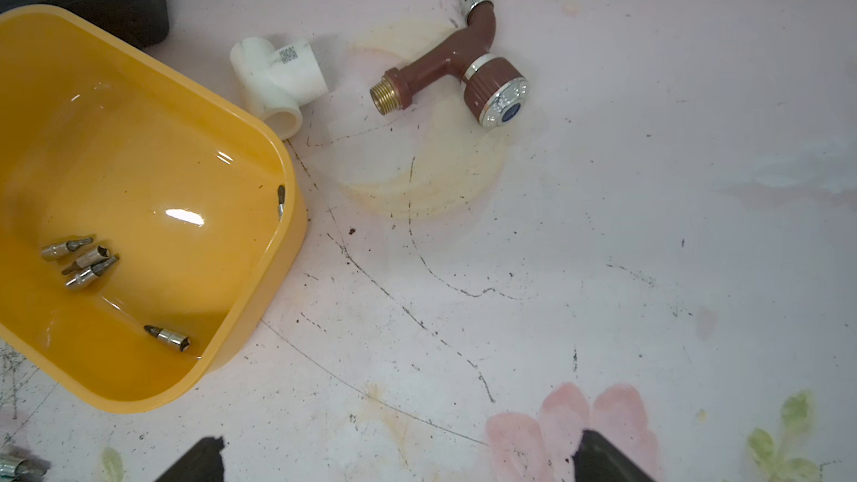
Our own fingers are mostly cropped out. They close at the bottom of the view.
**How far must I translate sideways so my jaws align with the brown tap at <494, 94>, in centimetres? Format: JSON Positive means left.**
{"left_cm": -6.1}

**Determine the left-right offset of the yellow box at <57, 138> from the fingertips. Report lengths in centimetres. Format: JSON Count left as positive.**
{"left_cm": 26.3}

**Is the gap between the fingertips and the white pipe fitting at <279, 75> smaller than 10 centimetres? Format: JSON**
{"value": false}

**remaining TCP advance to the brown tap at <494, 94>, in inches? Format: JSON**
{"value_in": 7.5}

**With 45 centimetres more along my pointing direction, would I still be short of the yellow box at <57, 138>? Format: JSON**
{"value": false}

